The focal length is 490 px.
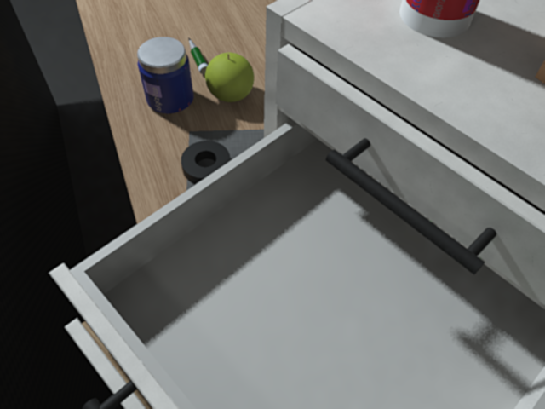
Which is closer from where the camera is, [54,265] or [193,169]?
[193,169]

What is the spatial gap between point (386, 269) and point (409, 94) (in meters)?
0.166

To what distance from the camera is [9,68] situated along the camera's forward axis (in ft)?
4.426

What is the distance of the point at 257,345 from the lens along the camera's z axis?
0.394 m

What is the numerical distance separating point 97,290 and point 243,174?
0.548 feet

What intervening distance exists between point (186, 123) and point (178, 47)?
0.117m

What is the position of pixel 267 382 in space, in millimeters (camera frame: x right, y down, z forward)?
(-4, 136, 377)

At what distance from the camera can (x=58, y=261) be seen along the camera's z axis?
1232 millimetres

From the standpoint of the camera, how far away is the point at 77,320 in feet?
1.394

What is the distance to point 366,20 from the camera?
38.6 cm

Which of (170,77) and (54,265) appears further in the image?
(54,265)

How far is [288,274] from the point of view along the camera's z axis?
43.1cm

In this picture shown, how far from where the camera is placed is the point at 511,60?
1.187 feet

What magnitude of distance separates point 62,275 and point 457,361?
12.26 inches

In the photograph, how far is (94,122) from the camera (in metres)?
2.049

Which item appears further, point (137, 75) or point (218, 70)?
point (137, 75)

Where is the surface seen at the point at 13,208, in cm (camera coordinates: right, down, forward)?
(-51.5, 0.8, 97.5)
